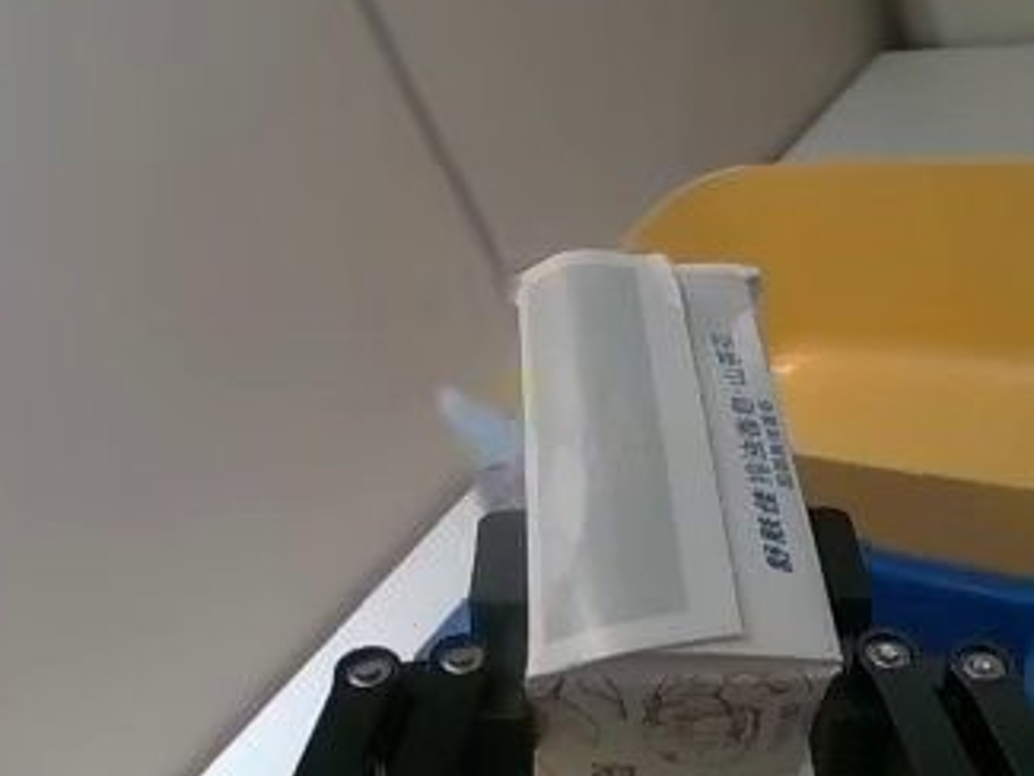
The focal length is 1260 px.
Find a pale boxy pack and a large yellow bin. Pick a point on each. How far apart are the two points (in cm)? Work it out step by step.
Pale boxy pack: pixel (676, 640), depth ≈ 13.9 cm
Large yellow bin: pixel (1032, 348), depth ≈ 56.9 cm
Difference across the image ≈ 19.2 cm
Depth difference = 56.9 − 13.9 = 43.0 cm
Distance = √(difference across the image² + depth difference²) = √(19.2² + 43.0²) = 47.1 cm
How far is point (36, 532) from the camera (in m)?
0.52
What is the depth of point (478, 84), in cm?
64.7
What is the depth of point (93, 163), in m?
0.50
